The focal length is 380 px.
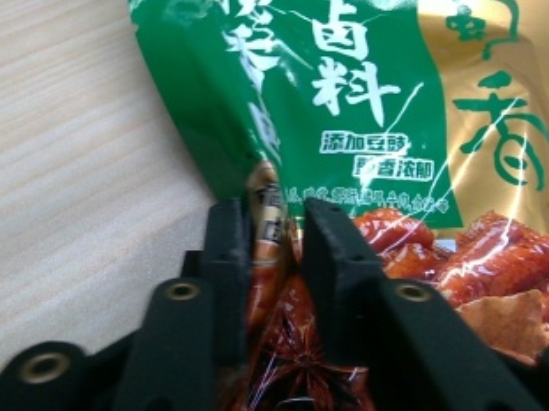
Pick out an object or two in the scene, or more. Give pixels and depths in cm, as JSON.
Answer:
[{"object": "bag", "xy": [396, 112], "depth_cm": 12.2}]

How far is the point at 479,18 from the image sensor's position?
5.92 inches

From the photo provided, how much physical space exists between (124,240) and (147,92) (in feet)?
0.18

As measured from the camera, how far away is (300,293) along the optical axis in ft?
0.29

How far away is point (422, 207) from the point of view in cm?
10.6

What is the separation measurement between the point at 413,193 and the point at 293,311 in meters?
0.05

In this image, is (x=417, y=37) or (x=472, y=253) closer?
(x=472, y=253)

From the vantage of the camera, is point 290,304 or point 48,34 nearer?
point 290,304

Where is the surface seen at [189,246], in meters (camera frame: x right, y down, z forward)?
(-0.026, 0.012, 0.114)

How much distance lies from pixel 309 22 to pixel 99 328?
115 mm

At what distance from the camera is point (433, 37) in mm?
146

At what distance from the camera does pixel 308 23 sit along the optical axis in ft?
0.42

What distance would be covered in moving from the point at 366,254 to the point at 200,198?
59mm

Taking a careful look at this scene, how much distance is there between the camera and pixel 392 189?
10.9 centimetres

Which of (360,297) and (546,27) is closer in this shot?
(360,297)

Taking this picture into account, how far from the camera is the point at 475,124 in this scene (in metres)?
0.12

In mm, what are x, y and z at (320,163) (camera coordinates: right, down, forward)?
(13, -12, 110)

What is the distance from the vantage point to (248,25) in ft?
0.39
